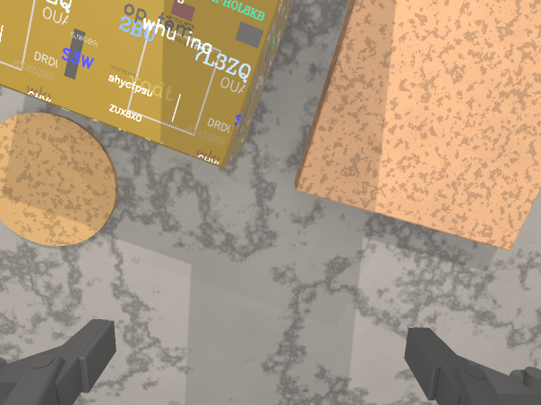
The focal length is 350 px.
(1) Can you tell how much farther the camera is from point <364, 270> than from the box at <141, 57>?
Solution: 11.6 cm
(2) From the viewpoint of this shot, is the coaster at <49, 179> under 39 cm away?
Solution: Yes
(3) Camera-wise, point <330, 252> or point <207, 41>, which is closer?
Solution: Point <207, 41>
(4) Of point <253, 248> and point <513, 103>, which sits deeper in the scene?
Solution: Point <253, 248>
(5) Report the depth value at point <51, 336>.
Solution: 25.9 cm
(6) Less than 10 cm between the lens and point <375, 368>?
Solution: No
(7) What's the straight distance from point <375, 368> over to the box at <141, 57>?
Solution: 25.7 cm
